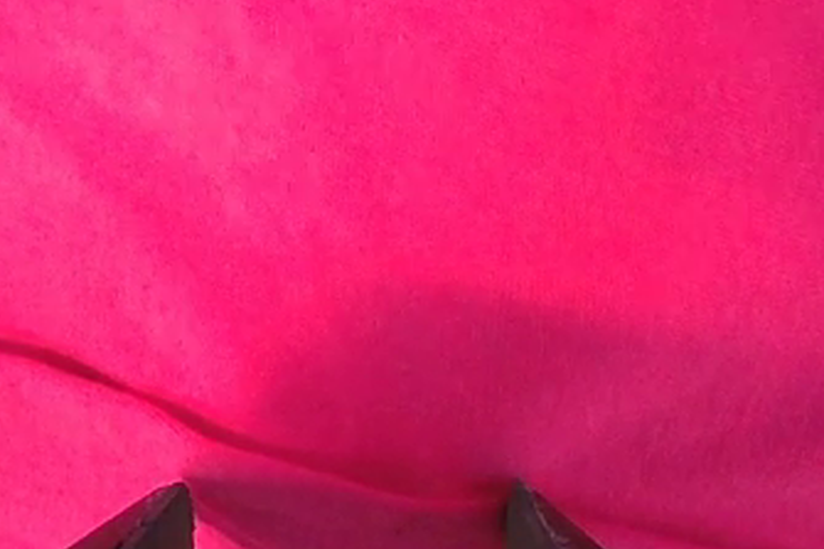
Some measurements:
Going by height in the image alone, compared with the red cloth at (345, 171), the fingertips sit lower.
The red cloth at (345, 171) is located 5.2 centimeters from the end effector's fingertips.
